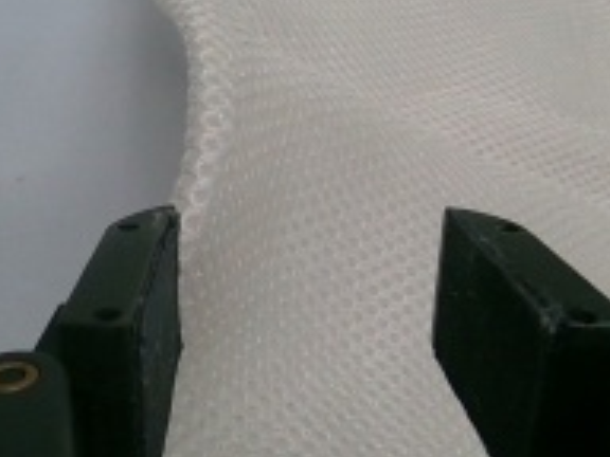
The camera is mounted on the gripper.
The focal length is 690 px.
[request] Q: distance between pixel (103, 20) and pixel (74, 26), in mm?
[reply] Around 9 millimetres.
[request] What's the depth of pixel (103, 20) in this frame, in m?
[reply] Around 0.194 metres.
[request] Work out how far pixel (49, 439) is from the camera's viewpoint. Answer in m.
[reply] Around 0.062 metres.
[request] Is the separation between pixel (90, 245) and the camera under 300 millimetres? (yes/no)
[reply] Yes.
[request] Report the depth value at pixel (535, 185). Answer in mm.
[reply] Around 244 millimetres.
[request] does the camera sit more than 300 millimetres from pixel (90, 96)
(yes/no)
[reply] No.
